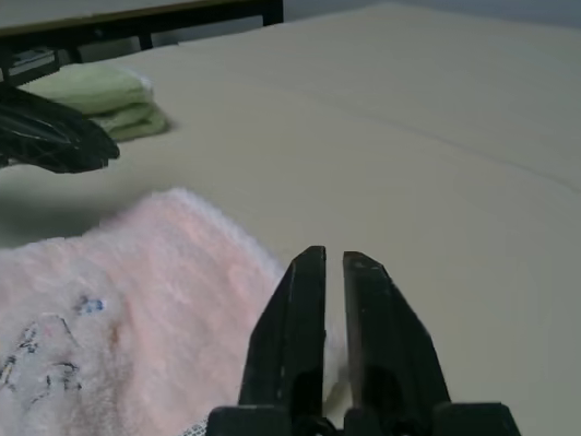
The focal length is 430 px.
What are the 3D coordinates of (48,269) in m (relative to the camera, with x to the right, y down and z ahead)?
(-0.121, 0.026, 0.214)

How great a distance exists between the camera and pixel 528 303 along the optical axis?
25.0 cm

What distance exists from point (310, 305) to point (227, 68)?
24.31 inches

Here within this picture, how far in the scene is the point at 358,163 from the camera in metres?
0.40

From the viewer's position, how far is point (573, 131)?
45.6cm

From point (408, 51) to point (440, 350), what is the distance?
25.18 inches

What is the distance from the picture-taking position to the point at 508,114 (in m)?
0.50

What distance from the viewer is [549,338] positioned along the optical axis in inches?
9.00

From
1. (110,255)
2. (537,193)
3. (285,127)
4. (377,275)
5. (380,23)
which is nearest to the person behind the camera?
(377,275)

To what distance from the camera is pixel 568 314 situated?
0.797ft

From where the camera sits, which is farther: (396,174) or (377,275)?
(396,174)

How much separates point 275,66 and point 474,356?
0.55m

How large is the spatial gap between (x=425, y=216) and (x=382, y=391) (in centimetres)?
26.0

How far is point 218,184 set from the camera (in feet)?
1.20

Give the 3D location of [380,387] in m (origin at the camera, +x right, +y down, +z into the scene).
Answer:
(0.017, 0.032, 0.080)

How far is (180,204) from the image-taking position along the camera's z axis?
9.81 inches

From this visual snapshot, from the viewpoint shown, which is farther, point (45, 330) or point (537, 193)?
point (537, 193)

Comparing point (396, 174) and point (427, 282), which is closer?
point (427, 282)

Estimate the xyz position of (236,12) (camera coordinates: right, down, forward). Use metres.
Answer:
(-0.164, -0.622, 1.313)

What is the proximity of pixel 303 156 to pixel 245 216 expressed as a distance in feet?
0.36

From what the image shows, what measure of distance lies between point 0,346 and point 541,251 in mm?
311

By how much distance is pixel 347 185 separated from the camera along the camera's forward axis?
363 mm

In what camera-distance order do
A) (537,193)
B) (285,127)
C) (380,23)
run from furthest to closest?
(380,23) → (285,127) → (537,193)
